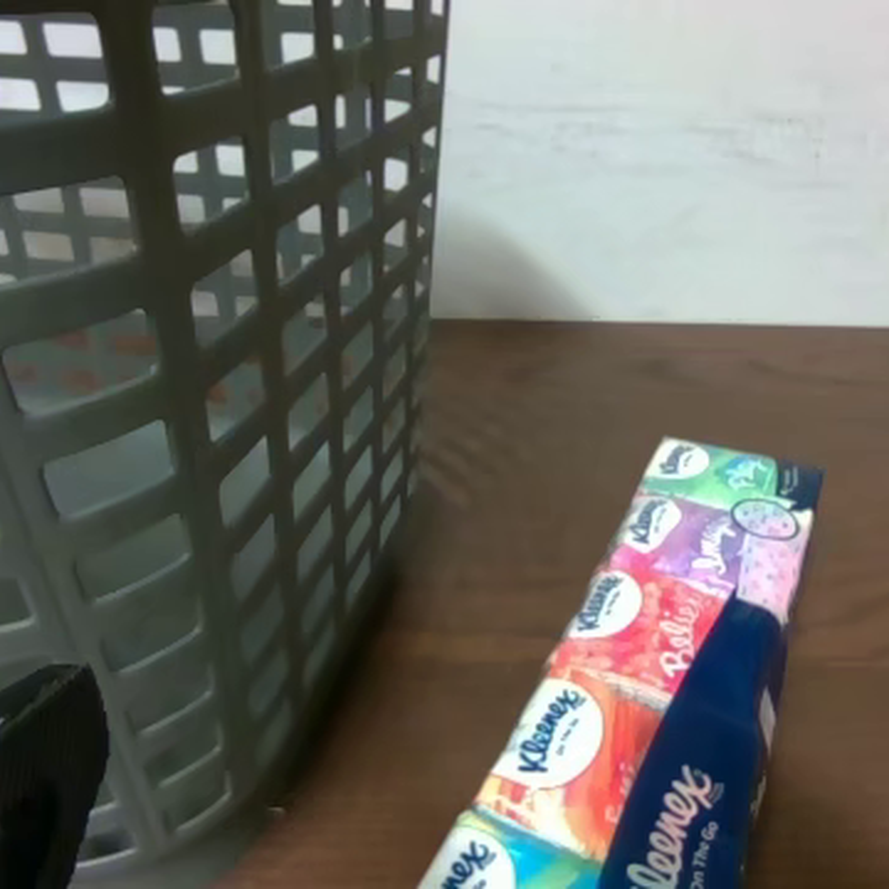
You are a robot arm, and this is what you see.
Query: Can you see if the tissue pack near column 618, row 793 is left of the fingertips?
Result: no
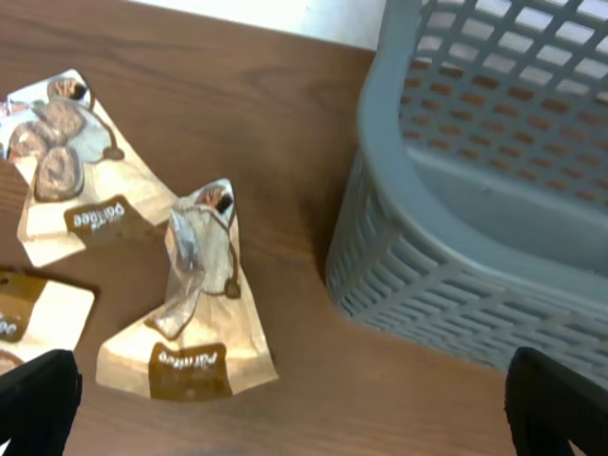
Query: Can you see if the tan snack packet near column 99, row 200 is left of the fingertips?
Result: yes
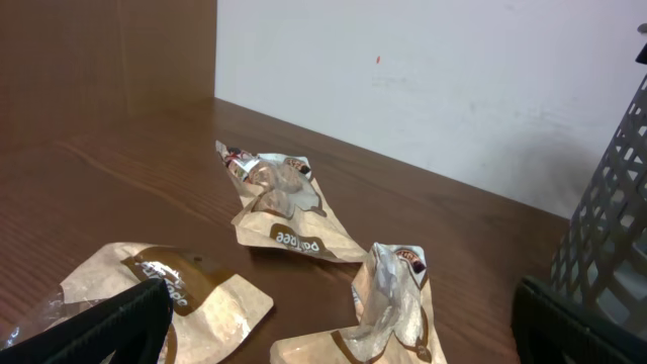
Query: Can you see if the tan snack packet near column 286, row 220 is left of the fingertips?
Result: yes
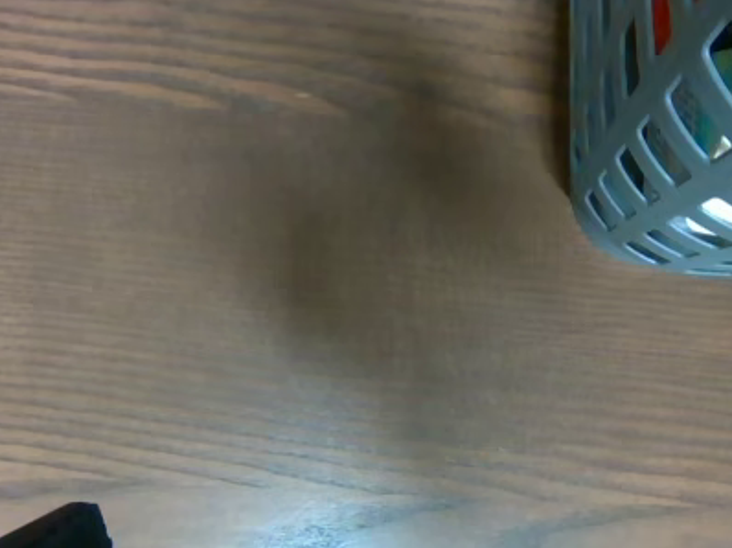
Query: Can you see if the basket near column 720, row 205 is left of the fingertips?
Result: no
